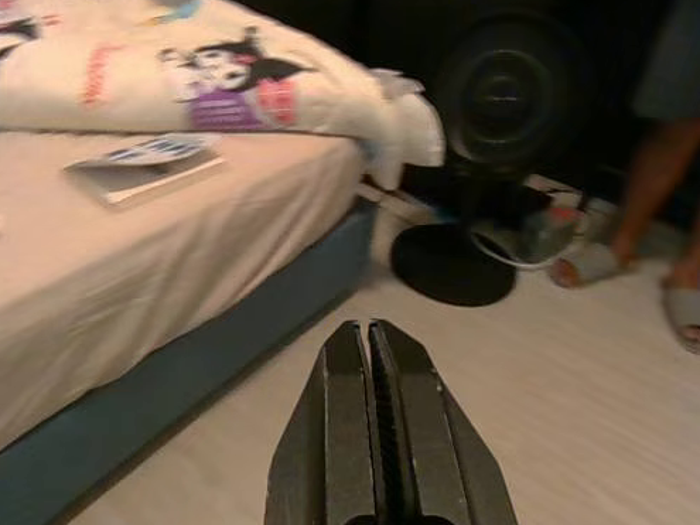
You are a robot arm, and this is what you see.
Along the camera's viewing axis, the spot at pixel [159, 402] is 87.0 cm out.
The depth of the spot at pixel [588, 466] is 103.2 cm.
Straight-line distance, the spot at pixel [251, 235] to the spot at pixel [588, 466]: 71.2 cm.
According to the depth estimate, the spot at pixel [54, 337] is 65.2 cm from the camera.
